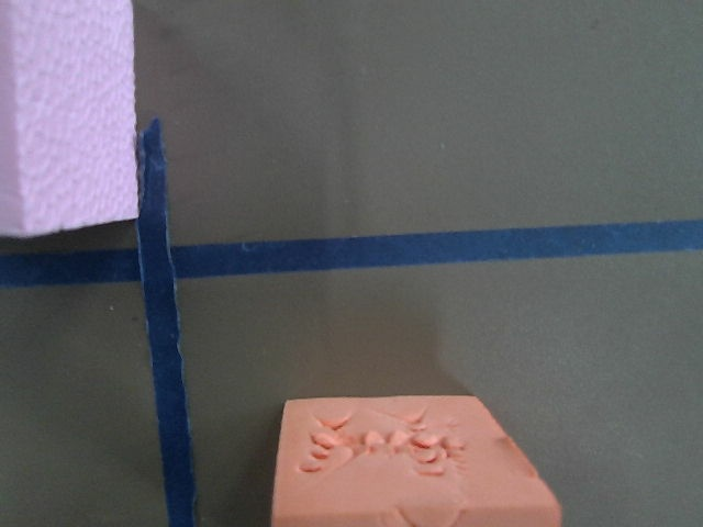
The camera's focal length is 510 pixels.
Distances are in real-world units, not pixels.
Straight-line distance, the spot at pixel [580, 360] to the spot at pixel [401, 212]? Reply in plain English.
Just about 8 centimetres.
At what distance from the camera does the spot at pixel [672, 201] appear? Reply in plain English.
Roughly 16 centimetres.
Camera-to-spot at pixel [580, 360] range? Reply in plain English.
About 17 centimetres.
How far is the spot at pixel [93, 280] away from the spot at pixel [672, 201]? Reply in plain English.
They're about 18 centimetres apart.
